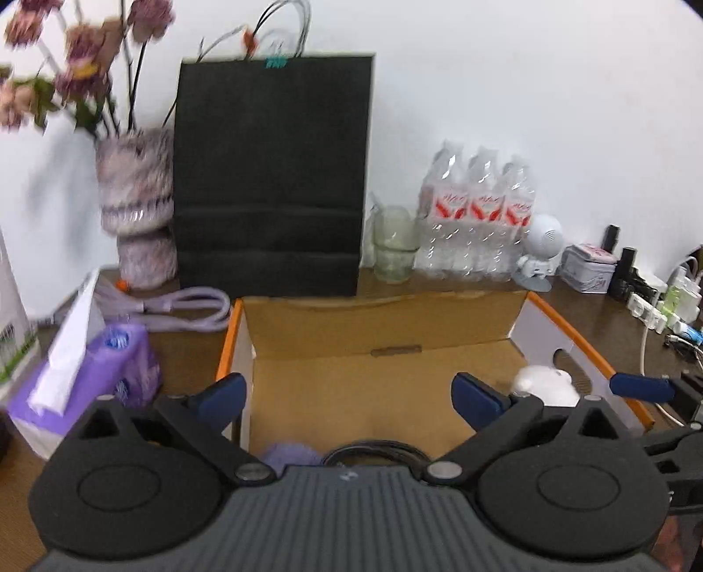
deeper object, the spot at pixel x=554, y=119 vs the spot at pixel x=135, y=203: spot at pixel x=554, y=119
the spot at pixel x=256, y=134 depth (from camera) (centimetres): 36
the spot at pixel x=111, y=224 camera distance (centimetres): 37
